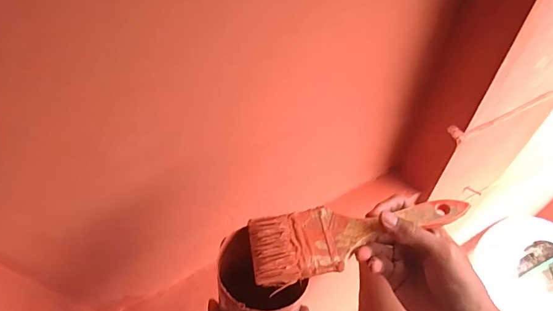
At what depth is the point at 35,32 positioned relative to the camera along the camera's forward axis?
0.427m

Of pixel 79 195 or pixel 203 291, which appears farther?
pixel 203 291

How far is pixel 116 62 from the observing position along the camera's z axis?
51.1 centimetres

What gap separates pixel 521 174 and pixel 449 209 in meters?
1.974

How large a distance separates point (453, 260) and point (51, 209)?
45.8cm

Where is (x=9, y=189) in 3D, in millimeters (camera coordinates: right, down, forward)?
(-302, 39, 417)

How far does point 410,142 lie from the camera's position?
659 mm

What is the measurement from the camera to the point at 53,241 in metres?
0.471

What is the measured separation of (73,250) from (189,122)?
0.811 feet

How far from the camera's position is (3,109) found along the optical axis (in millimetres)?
405

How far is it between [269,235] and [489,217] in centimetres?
219.6

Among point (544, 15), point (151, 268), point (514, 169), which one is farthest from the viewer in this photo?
point (514, 169)

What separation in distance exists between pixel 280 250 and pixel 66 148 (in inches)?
12.79

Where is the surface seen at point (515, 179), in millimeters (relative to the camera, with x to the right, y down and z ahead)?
(1283, 127, 2003)

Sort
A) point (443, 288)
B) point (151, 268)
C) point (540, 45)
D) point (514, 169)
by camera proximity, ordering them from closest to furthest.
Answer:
point (443, 288), point (540, 45), point (151, 268), point (514, 169)

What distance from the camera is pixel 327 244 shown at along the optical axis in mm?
332

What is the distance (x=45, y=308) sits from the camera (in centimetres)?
48.4

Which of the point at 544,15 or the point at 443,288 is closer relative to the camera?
the point at 443,288

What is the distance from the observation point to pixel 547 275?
205.3 centimetres

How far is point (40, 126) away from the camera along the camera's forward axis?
0.445 metres

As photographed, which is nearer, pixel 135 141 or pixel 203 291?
pixel 135 141

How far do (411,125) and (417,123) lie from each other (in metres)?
0.011

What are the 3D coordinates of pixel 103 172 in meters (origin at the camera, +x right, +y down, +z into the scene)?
(-0.243, 0.024, 0.519)
